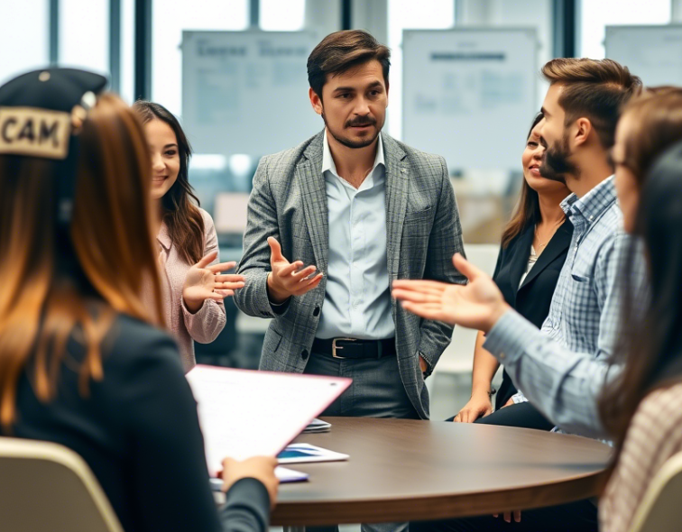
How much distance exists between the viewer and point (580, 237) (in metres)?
2.16

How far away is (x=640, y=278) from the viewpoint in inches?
46.6

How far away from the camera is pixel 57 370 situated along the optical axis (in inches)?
40.4

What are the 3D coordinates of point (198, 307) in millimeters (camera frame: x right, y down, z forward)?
(-354, 104, 2497)

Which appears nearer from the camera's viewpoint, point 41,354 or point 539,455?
point 41,354

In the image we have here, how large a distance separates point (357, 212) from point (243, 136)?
9.51 feet

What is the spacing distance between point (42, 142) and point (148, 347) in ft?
0.80

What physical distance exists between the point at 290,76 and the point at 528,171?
2.98 metres

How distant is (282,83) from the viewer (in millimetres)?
5591

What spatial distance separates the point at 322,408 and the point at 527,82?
442 cm

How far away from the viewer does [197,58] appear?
559 cm

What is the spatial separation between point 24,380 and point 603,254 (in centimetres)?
119

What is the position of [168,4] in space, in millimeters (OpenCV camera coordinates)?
(-1030, -1557, 6014)

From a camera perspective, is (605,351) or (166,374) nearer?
(166,374)

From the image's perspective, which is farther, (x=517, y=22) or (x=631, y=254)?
(x=517, y=22)

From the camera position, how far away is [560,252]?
259 cm

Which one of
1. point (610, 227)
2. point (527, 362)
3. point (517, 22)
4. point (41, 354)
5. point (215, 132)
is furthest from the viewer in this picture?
point (517, 22)

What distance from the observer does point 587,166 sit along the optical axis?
2104 mm

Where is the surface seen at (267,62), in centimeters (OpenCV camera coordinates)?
(-41, -113, 559)

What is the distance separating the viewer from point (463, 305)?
1.47 meters

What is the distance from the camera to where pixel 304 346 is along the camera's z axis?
8.66ft

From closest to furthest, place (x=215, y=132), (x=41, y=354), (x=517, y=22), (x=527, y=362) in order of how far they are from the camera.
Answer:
1. (x=41, y=354)
2. (x=527, y=362)
3. (x=215, y=132)
4. (x=517, y=22)

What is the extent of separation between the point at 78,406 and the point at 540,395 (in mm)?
738
